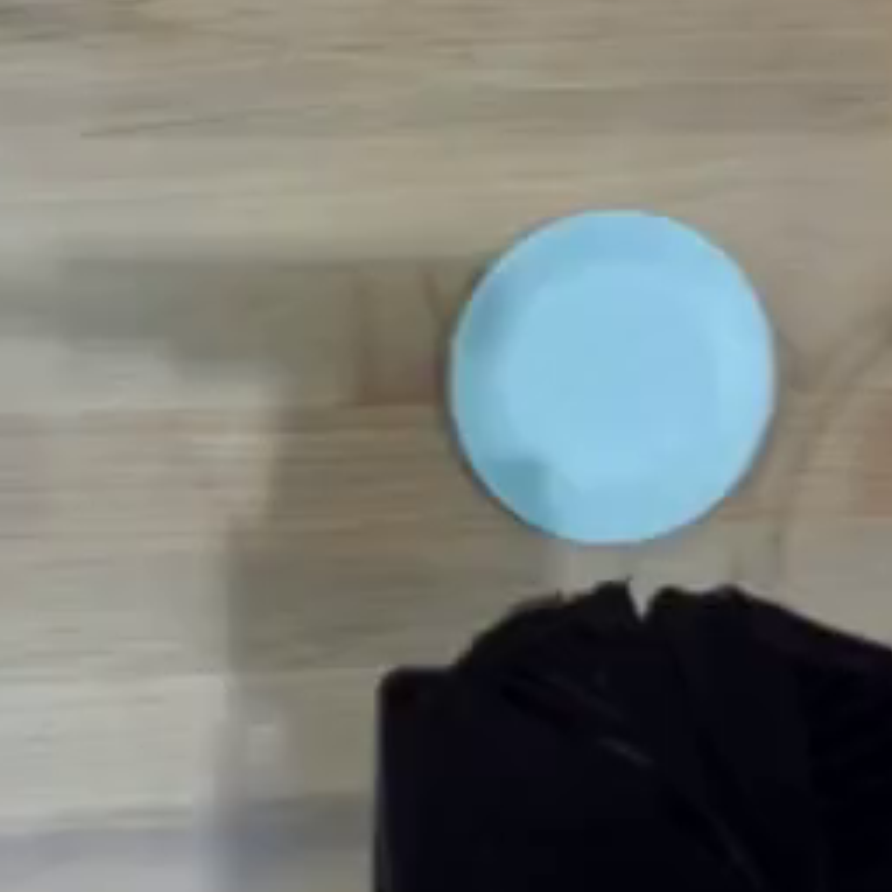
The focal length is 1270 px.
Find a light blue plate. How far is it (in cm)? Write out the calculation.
Position in the image: (613, 337)
Endpoints: (613, 215), (613, 540)
Apparent size = 540 − 215 = 325 px
Physical size ≈ 11.2 cm
Depth = focal length × physical size ÷ apparent size = 1270 × 11.2 ÷ 325 = 43.8 cm
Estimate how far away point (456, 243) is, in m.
0.44
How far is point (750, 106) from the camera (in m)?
0.45
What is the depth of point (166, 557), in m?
0.44
